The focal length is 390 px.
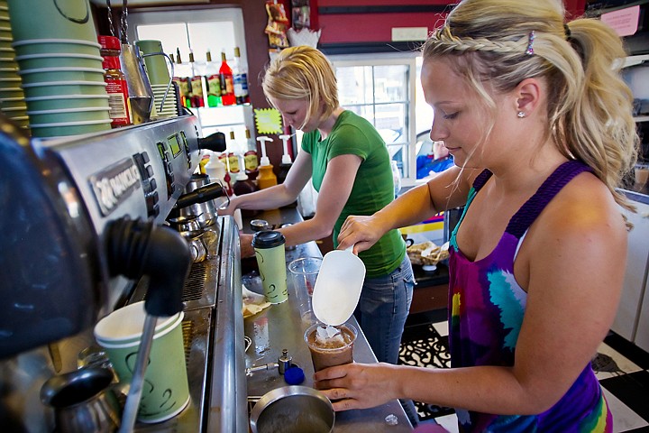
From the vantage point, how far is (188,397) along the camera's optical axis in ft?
2.01

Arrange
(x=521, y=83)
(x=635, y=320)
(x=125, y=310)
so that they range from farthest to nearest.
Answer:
(x=635, y=320)
(x=521, y=83)
(x=125, y=310)

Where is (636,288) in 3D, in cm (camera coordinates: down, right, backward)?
(43, 188, -237)

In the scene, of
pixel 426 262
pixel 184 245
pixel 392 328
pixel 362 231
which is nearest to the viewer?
pixel 184 245

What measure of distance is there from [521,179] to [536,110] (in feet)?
0.47

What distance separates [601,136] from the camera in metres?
0.78

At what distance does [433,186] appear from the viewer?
1.32 metres

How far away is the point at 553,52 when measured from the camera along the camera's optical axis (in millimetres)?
715

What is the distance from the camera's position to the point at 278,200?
86.6 inches

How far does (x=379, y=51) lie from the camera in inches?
125

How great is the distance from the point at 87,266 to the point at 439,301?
3.00 metres

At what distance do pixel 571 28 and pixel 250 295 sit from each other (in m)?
1.13

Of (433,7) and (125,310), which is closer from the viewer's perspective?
(125,310)

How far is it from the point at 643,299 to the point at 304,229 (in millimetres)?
2161

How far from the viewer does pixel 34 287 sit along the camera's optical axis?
0.31 meters

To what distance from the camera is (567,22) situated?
81 centimetres

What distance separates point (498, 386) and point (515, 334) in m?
0.13

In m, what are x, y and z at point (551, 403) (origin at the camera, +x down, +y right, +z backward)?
(0.34, 0.41, -0.71)

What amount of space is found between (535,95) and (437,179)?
0.60 meters

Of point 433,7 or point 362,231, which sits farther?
point 433,7

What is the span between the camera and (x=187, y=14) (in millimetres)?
2818

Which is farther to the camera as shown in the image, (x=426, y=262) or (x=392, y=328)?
(x=426, y=262)

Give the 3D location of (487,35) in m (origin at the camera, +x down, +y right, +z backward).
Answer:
(-0.33, 0.30, -0.72)
